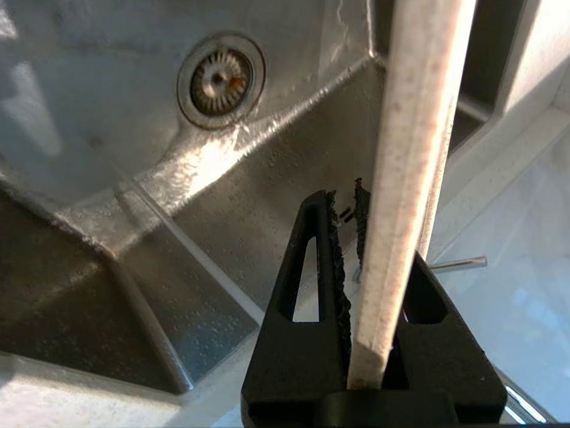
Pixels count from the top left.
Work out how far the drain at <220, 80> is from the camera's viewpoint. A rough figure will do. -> 46 cm
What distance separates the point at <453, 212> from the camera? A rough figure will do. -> 54 cm
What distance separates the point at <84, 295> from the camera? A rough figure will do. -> 38 cm
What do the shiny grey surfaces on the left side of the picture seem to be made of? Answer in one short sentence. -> They seem to be made of metal, probably stainless steel.
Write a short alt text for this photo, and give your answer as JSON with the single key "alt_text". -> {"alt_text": "A black gripper and a long, pale, speckled object seen at a tilt above a wet metal sink"}
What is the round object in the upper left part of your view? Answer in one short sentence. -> It is a drain with a strainer.
